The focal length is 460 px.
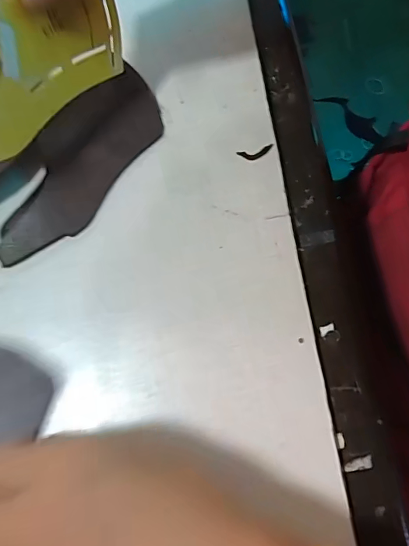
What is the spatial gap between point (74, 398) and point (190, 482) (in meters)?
0.093

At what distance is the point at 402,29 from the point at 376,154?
39.01 inches

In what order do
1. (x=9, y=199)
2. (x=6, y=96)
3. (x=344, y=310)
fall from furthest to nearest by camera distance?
(x=9, y=199)
(x=344, y=310)
(x=6, y=96)

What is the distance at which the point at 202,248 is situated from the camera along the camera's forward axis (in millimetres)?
303

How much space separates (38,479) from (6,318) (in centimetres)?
11.0

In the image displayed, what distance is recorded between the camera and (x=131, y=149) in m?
0.325

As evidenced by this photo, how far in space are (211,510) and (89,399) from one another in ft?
0.331

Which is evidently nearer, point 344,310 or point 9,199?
point 344,310

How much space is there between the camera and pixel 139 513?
0.694 feet

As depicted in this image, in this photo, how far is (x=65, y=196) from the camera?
0.320 metres

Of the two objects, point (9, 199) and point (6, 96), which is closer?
point (6, 96)

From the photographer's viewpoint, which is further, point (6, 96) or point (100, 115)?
point (100, 115)

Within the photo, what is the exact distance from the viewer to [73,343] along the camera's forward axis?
11.65 inches

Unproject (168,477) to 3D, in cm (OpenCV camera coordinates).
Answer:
(-1.4, 8.5, 22.4)

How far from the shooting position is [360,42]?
1148mm

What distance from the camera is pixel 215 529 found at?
0.687ft

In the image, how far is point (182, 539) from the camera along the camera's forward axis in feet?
0.677

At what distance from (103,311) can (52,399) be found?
0.173 feet

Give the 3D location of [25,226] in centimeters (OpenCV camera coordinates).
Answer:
(-11.6, -3.3, 31.8)

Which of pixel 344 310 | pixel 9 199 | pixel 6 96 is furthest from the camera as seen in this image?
pixel 9 199

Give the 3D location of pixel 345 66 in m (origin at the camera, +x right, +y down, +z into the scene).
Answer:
(0.388, -0.566, 1.154)

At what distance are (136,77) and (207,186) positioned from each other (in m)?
0.102

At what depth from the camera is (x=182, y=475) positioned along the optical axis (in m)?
0.226
